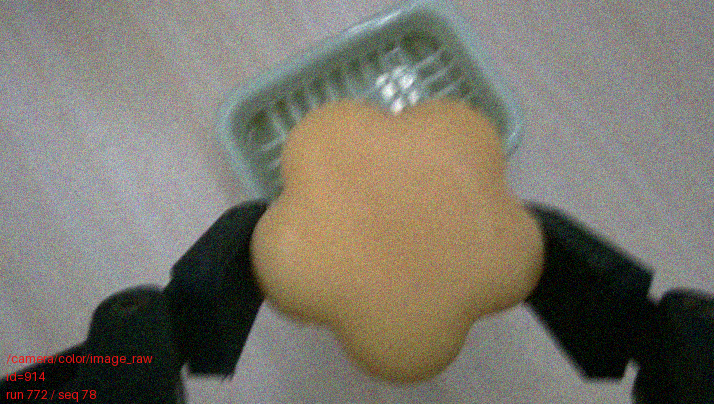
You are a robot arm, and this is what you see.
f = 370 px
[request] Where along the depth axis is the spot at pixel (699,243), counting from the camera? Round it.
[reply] Approximately 19 cm.
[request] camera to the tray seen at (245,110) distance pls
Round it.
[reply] The tray seen at (245,110) sits about 16 cm away.
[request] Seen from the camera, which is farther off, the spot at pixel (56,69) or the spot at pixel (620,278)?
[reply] The spot at pixel (56,69), it's more distant.
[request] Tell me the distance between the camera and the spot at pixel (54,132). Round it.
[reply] 18 cm, roughly.
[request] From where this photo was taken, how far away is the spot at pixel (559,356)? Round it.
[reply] That's 18 cm.
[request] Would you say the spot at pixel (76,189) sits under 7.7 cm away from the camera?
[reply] no
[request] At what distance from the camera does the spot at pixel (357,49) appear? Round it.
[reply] Its depth is about 16 cm.
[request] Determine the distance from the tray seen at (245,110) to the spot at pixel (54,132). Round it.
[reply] They're about 11 cm apart.
